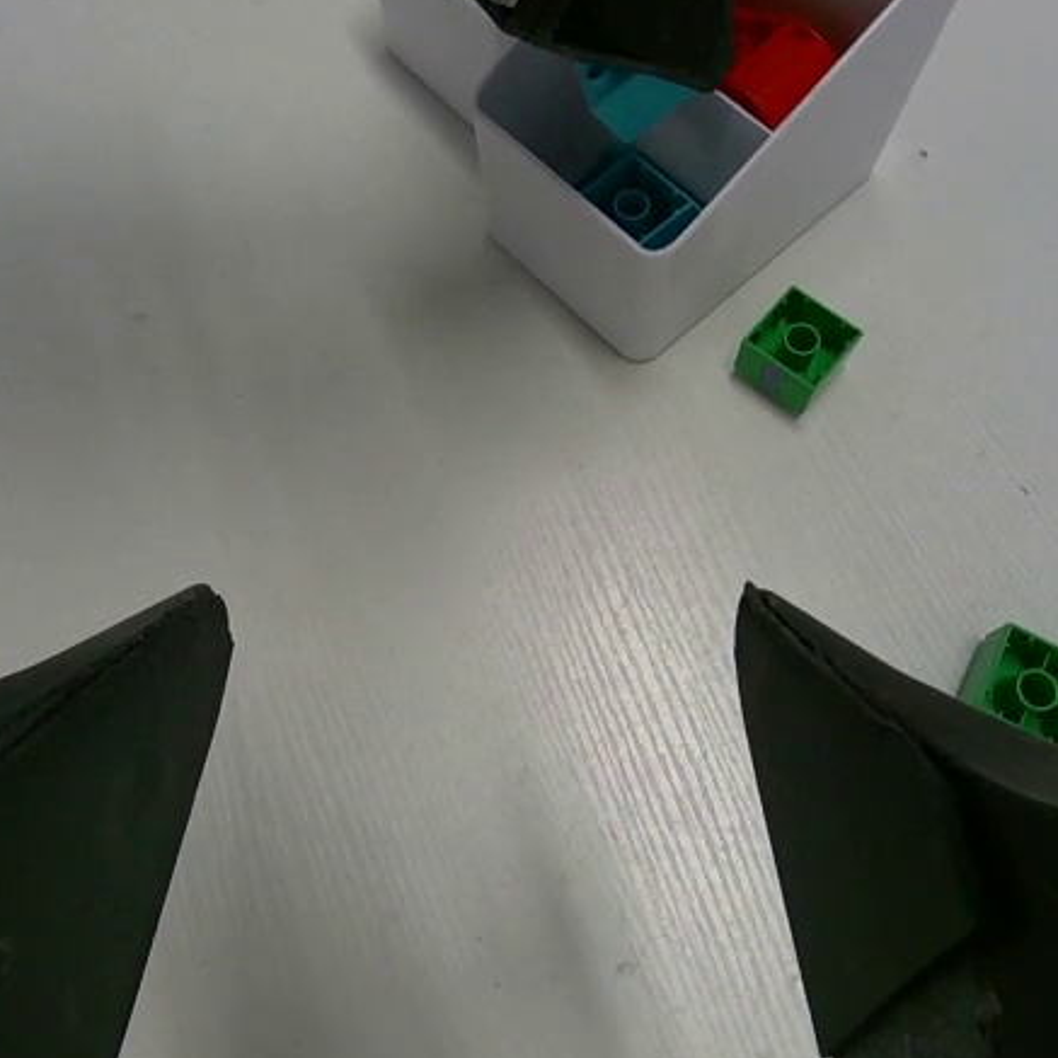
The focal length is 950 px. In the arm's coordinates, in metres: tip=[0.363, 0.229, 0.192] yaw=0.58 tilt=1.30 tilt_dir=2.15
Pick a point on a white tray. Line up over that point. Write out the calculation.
White tray: at (766, 187)
Spot straight below the gripper: (503, 773)
Gap right in the picture ≈ 0.087 m
Gap up in the picture ≈ 0.178 m
Picture right, in the arm's axes = (cos(yaw), sin(yaw)) = (cos(0.58), sin(0.58)) = (0.836, 0.548)
Picture up, in the arm's axes = (-sin(yaw), cos(yaw)) = (-0.548, 0.836)
Move = gap right × picture right + gap up × picture up = 0.087 × (0.836, 0.548) + 0.178 × (-0.548, 0.836) = (-0.025, 0.196) m
Goal = tip + move = (0.363, 0.229) + (-0.025, 0.196) = (0.338, 0.425) m
Distance to move = √((-0.025)² + 0.196²) = 0.198 m
Lined up already (within 0.02 m)? 0.198 ≥ 0.02, so no
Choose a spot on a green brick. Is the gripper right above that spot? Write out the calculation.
Green brick: at (797, 347)
Spot straight below the gripper: (503, 773)
Gap right in the picture ≈ 0.108 m
Gap up in the picture ≈ 0.153 m
Picture right, in the arm's axes = (cos(yaw), sin(yaw)) = (cos(0.58), sin(0.58)) = (0.836, 0.548)
Picture up, in the arm's axes = (-sin(yaw), cos(yaw)) = (-0.548, 0.836)
Move = gap right × picture right + gap up × picture up = 0.108 × (0.836, 0.548) + 0.153 × (-0.548, 0.836) = (0.006, 0.187) m
Goal = tip + move = (0.363, 0.229) + (0.006, 0.187) = (0.369, 0.416) m
Distance to move = √(0.006² + 0.187²) = 0.187 m
Lined up (within 0.02 m)? 0.187 ≥ 0.02, so no
